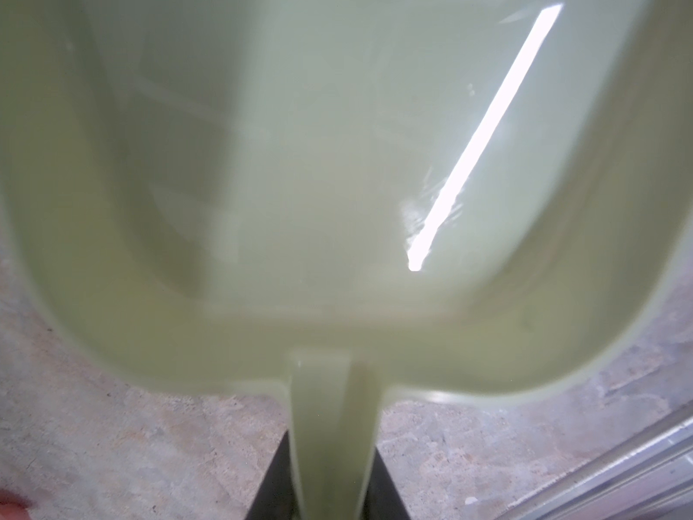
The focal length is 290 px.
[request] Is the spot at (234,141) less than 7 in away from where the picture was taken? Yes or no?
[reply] yes
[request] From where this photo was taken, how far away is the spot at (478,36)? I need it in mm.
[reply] The spot at (478,36) sits about 66 mm away.
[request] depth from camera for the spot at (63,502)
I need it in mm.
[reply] Roughly 161 mm from the viewpoint.
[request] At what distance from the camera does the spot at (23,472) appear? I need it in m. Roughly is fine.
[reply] The camera is 0.15 m from the spot at (23,472).
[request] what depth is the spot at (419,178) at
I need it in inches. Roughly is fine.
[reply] The depth is 3 in.
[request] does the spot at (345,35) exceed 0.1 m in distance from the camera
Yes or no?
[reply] no
